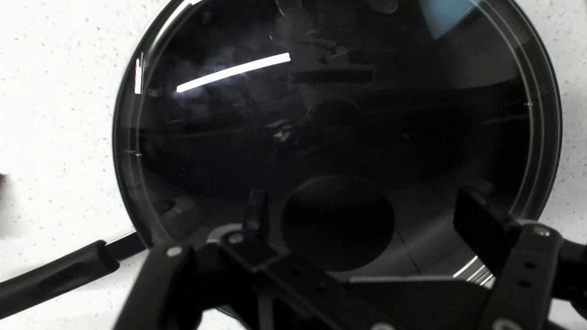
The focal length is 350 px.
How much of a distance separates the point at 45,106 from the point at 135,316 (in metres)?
0.268

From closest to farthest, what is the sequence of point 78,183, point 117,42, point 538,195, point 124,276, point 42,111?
point 538,195 → point 117,42 → point 42,111 → point 78,183 → point 124,276

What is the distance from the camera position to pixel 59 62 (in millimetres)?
266

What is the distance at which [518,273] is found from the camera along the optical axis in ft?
0.281

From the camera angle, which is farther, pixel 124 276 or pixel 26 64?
pixel 124 276

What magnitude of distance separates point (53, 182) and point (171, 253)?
0.267 m

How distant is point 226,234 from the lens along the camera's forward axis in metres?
0.115

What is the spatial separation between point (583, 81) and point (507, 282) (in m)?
0.256

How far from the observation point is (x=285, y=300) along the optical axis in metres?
0.087

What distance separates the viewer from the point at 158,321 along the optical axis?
0.262 ft

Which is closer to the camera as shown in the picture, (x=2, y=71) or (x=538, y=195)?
(x=538, y=195)

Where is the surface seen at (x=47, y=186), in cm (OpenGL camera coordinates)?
(-21.7, -1.9, -31.0)

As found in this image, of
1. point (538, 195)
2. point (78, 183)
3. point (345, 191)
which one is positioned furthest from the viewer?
point (78, 183)

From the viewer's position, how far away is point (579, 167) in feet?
0.930

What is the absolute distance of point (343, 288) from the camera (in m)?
0.083

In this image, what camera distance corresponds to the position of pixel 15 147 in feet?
0.970

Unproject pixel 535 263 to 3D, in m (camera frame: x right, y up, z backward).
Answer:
(0.062, -0.025, -0.089)

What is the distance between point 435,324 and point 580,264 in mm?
60

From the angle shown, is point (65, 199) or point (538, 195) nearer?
point (538, 195)

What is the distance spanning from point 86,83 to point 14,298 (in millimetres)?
164

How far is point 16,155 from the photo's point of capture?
0.299m

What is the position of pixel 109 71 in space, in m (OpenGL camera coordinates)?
(-0.141, 0.071, -0.267)

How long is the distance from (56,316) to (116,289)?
8.3cm
